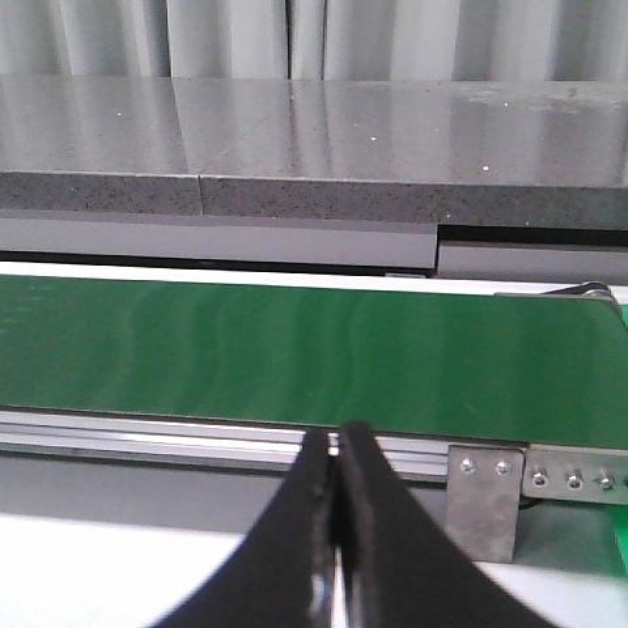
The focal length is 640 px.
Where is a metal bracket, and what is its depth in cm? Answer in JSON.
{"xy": [484, 474], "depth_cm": 29.9}
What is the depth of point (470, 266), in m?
0.619
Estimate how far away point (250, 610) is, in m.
0.063
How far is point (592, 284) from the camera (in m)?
0.523
